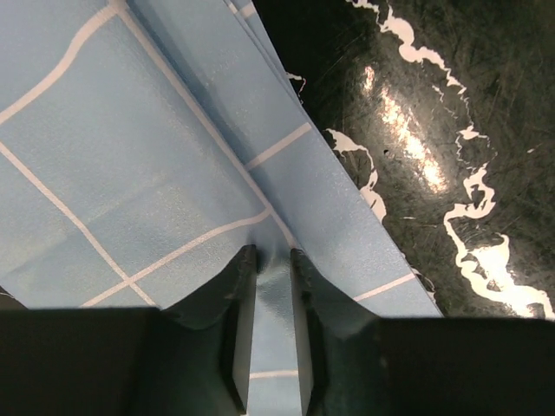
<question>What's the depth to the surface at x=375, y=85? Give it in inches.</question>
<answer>approximately 4.6 inches</answer>
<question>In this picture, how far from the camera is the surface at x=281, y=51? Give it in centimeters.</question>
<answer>approximately 11.6 centimeters</answer>
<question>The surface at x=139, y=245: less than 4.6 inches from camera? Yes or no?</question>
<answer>no</answer>
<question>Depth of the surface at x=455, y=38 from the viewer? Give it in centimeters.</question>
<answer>approximately 10.8 centimeters</answer>
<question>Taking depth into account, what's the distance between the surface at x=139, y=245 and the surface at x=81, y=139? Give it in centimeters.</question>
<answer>approximately 5.1 centimeters</answer>
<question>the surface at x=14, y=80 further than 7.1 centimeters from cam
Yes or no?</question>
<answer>yes</answer>
